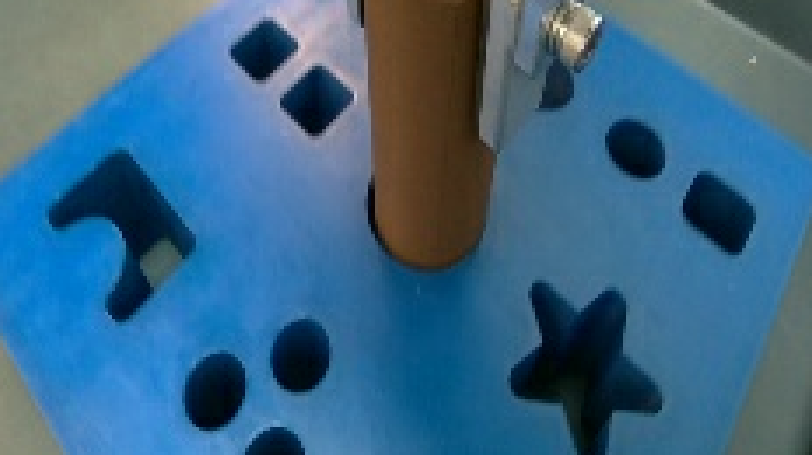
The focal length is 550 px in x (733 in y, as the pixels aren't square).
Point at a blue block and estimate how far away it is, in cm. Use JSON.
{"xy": [292, 414], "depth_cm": 16.0}
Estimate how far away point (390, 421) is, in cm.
16.0
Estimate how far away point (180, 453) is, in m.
0.155
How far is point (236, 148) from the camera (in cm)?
20.5
